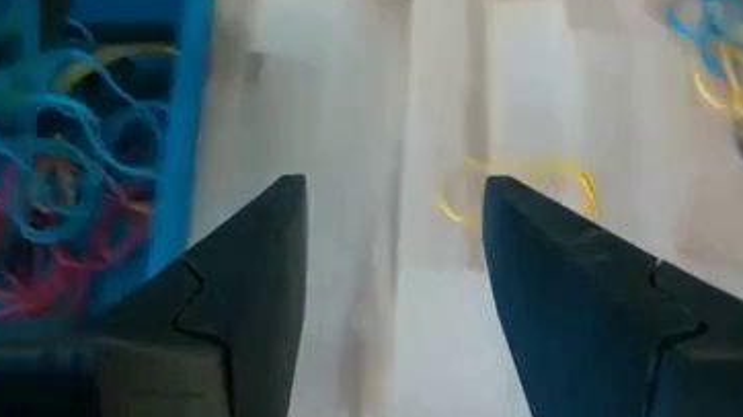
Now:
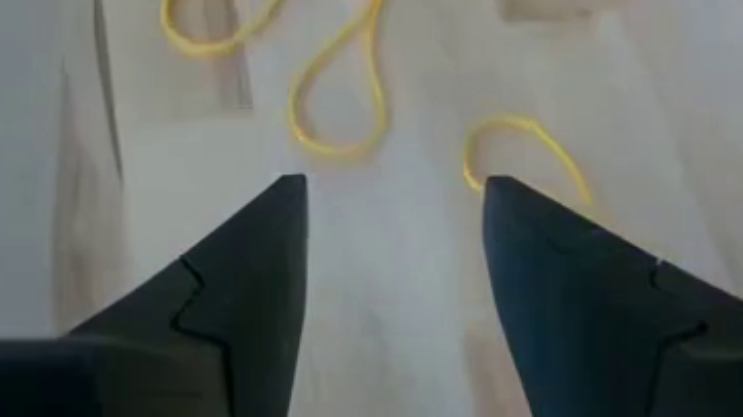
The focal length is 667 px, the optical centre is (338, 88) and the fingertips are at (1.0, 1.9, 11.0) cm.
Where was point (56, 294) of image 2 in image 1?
[342, 365]
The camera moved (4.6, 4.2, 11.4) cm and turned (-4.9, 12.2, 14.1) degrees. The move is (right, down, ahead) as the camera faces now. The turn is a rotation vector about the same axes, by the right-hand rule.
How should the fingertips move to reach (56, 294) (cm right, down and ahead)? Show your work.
Same point in image 1: (342, 365)
Lens distortion: small
With the camera's turn undone = (342, 365) rotated by (4.9, -12.2, -14.1) degrees = (261, 311)
Parallax in x = 261 − 56 = 205 px
Pixels from centre = 261 − 338 = -77 px
Depth = (focal length × move right − pixels from centre × move ahead) ÷ parallax = (667 × 4.6 − (-77) × 11.4) ÷ 205 = (3068.2 − (-877.8)) ÷ 205 = 3946 ÷ 205 = 19.2 cm
Right of the camera = (x − centre x) × depth ÷ focal length = (56 − 338) × 19.2 ÷ 667 = -8.1 cm
Down from the camera = (y − centre y) × depth ÷ focal length = (294 − 88) × 19.2 ÷ 667 = 5.9 cm
From the fingertips = (right, down, depth) − fingertips = (-8.1, 5.9, 19.2) − (1.0, 1.9, 11.0) = (-9.1, 4.0, 8.2) cm
Between the fingers? no
